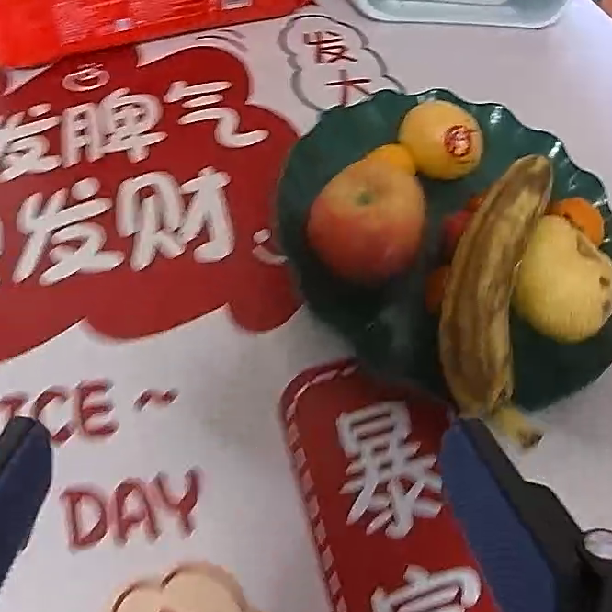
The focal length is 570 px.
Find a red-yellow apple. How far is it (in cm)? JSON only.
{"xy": [368, 224], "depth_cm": 28.4}
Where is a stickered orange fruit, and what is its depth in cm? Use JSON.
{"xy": [443, 137], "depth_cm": 32.9}
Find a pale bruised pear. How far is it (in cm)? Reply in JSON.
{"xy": [567, 279], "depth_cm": 26.1}
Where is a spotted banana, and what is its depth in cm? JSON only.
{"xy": [493, 279], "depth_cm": 25.7}
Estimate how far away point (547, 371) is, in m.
0.274
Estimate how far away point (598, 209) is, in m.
0.329
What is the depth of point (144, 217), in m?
0.353
